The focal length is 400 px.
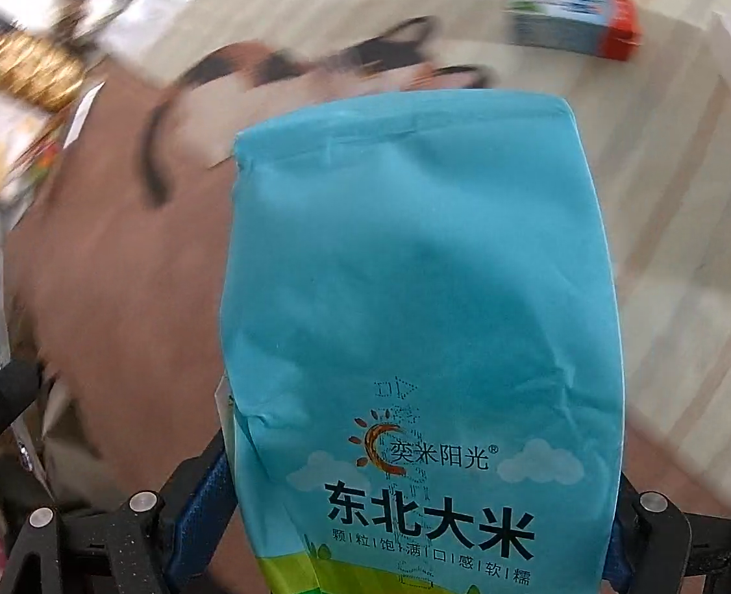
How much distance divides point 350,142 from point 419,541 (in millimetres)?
89

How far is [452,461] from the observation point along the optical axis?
0.247 feet

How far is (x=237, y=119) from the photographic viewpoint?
291 millimetres

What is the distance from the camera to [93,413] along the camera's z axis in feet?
0.986

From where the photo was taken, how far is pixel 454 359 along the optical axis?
7.4 cm

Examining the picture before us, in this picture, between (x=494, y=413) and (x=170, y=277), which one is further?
(x=170, y=277)

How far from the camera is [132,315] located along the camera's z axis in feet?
0.966

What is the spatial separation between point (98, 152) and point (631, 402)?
1.704ft

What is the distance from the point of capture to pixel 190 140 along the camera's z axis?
30.4 cm

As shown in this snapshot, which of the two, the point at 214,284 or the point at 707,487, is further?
the point at 214,284

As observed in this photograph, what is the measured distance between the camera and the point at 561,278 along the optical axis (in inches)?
2.63

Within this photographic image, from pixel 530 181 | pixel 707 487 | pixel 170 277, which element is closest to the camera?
pixel 530 181

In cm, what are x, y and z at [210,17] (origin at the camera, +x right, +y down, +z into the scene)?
(-17.2, -30.2, 33.7)

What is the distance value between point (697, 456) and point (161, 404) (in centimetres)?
36.9

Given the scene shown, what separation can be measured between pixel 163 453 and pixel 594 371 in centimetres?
30.5

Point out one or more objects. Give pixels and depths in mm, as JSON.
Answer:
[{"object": "milk carton", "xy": [575, 24], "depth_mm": 206}]

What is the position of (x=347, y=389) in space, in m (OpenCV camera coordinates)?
(-0.004, 0.019, 0.083)

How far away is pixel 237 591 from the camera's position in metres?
0.238
